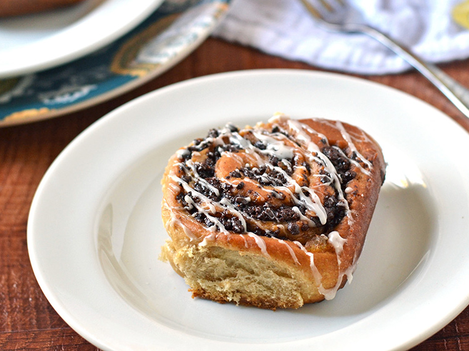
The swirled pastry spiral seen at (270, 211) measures 9 cm across.
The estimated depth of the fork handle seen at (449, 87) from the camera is 45 cm.
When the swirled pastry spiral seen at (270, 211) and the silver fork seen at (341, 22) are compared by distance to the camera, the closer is the swirled pastry spiral.
